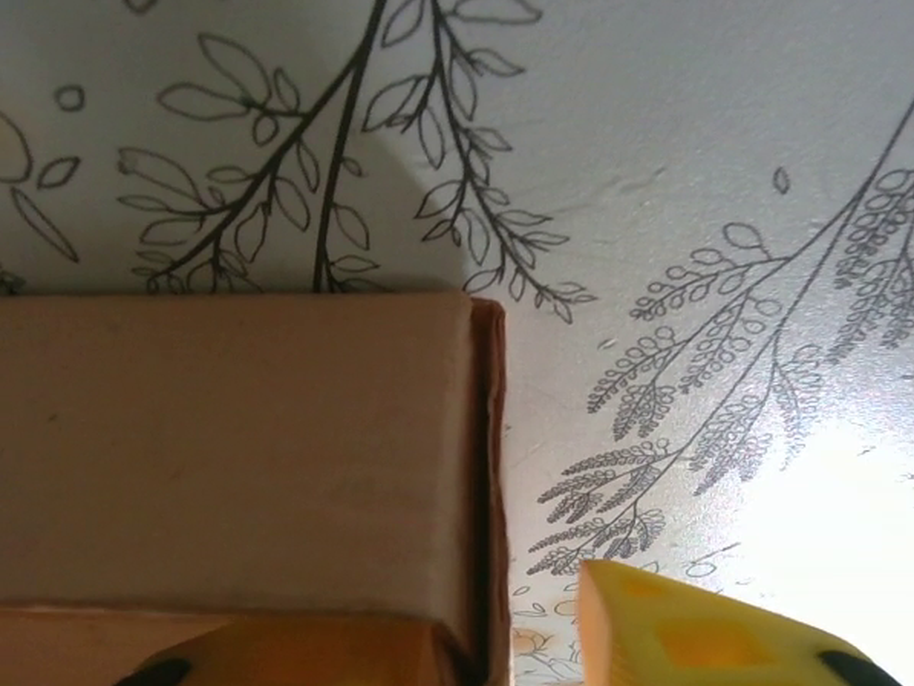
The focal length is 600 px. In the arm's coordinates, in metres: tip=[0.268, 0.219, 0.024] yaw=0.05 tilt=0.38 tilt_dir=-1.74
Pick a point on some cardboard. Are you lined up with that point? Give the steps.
Cardboard: at (216, 460)
Spot straight below the gripper: (508, 502)
Error right in the picture ≈ -0.030 m
Error up in the picture ≈ 0.039 m
Picture right, in the arm's axes = (cos(yaw), sin(yaw)) = (cos(0.05), sin(0.05)) = (0.999, 0.050)
Picture up, in the arm's axes = (-sin(yaw), cos(yaw)) = (-0.050, 0.999)
Move = error right × picture right + error up × picture up = -0.030 × (0.999, 0.050) + 0.039 × (-0.050, 0.999) = (-0.032, 0.037) m
Goal = tip + move = (0.268, 0.219) + (-0.032, 0.037) = (0.236, 0.256) m
Distance to move = √((-0.032)² + 0.037²) = 0.049 m
Lined up (within 0.02 m)? 0.049 ≥ 0.02, so no
